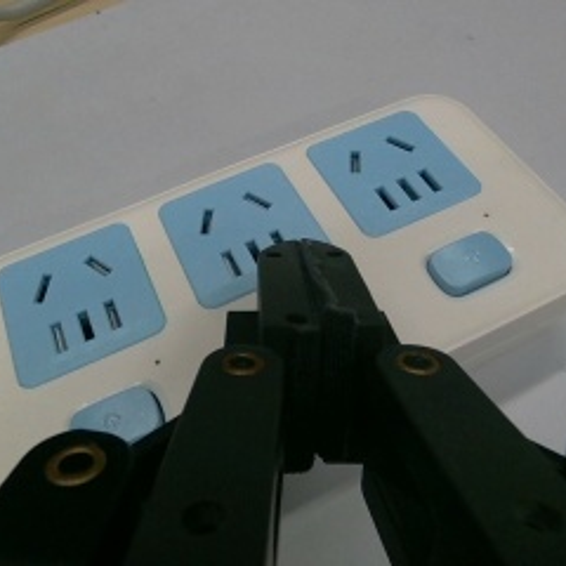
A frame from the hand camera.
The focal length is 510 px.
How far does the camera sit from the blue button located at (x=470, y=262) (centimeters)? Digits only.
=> 11.3
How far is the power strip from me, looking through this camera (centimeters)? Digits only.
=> 11.3
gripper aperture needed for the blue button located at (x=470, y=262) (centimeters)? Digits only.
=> 1.1
